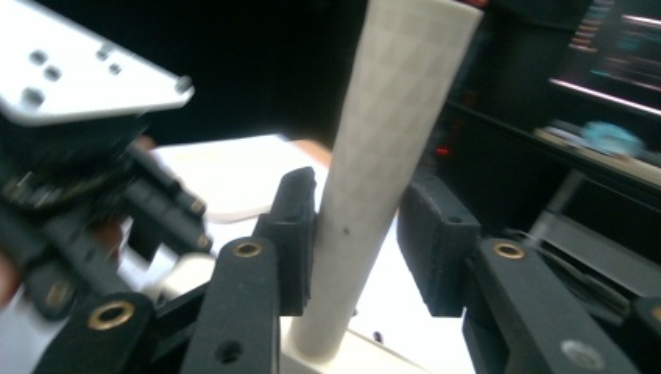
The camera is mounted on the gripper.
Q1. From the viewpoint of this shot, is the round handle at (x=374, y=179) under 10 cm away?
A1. yes

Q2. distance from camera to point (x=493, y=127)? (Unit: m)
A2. 1.086 m

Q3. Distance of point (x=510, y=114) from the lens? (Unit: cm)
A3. 153.2 cm

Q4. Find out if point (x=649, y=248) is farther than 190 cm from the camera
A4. no

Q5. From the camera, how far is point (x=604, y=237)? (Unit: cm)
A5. 136.7 cm

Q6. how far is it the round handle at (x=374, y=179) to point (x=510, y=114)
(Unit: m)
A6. 1.692 m

